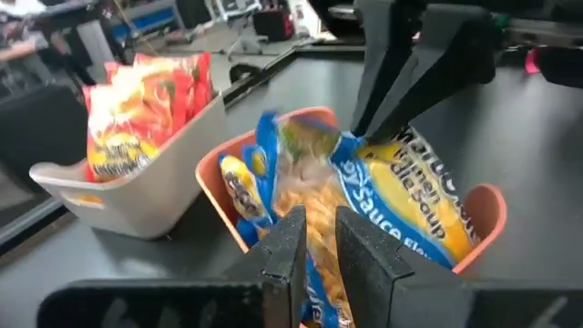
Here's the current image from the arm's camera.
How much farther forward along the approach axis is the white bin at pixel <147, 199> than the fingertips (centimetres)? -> 15.5cm
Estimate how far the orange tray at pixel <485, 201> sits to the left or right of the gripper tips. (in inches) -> 4.2in to the right
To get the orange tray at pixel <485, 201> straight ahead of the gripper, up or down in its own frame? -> down
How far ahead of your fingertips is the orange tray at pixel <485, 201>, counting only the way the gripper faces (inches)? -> 2.6in
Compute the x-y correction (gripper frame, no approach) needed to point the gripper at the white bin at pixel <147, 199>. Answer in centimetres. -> 15.1cm to the left and 7.0cm down
